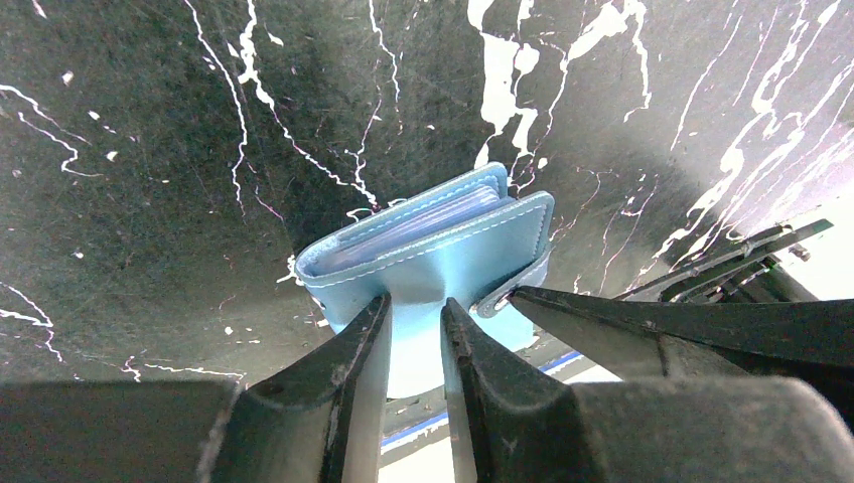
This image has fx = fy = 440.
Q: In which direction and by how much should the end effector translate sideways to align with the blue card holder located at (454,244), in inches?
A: Seen from the wrist camera, the blue card holder located at (454,244) is offset from the fingertips by 0.5 in right.
